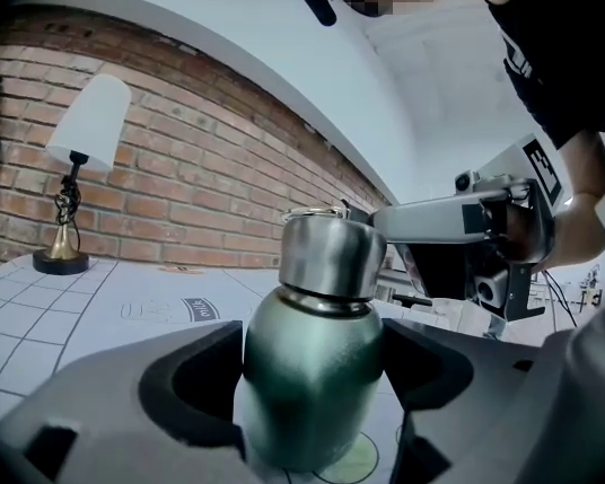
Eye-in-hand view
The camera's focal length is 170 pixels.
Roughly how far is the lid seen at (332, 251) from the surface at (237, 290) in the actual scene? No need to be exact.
Close to 350mm.
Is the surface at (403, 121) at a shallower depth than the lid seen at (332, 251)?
no
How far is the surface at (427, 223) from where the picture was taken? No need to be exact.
Depth: 76mm.
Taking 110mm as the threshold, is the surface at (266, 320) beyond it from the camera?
no
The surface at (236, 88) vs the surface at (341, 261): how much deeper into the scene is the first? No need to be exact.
Roughly 405mm farther from the camera.
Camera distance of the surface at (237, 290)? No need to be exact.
367mm, roughly.
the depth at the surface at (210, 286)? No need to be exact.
It's roughly 359mm from the lens.
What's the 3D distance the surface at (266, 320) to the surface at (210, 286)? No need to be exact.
I get 344mm.
